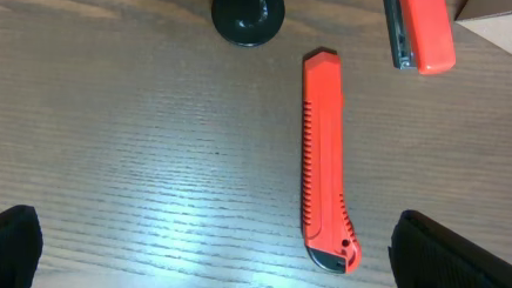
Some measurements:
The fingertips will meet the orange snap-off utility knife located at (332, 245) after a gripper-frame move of 3 inches to the right, 5 inches down and 4 inches forward.
